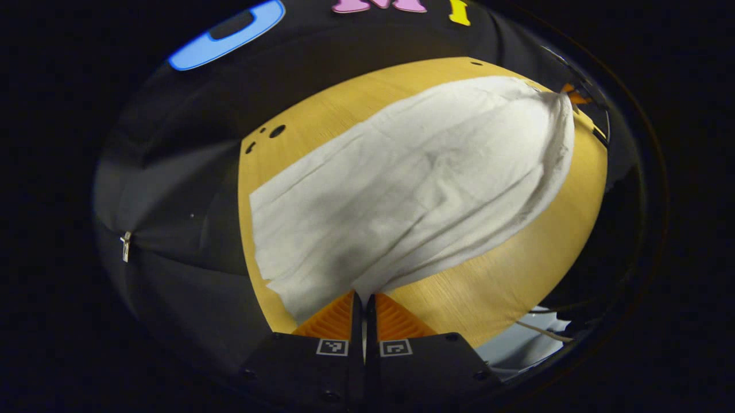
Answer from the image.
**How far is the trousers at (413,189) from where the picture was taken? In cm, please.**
21.2 cm.

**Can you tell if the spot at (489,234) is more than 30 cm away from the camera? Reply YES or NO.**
NO

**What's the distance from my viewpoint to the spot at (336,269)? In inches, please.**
Around 7.6 in.

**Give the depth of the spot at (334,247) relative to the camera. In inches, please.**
I'd say 8.1 in.

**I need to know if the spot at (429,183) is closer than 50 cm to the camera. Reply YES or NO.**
YES

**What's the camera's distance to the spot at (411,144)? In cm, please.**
25.0 cm from the camera.

